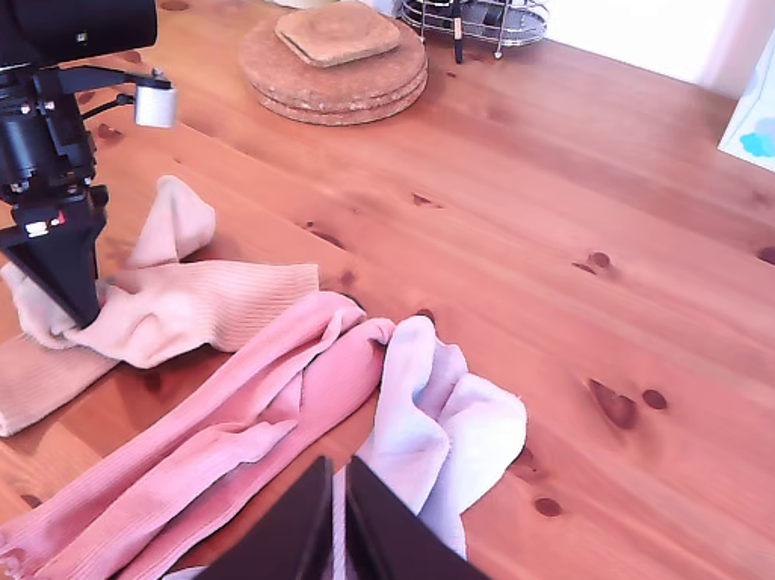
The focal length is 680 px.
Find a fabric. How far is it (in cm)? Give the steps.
Pixel: (171, 485)
Endpoints: (172, 413), (241, 505)
Size in the image = √((241 - 172)² + (505 - 413)²) = 115 px
Actual size ≈ 6.4 cm
Distance from the camera = focal length · actual size / size in the image = 680 · 6.4 / 115 = 37.8 cm
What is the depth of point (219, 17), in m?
0.794
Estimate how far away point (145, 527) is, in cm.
34.4
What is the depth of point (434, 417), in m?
0.387
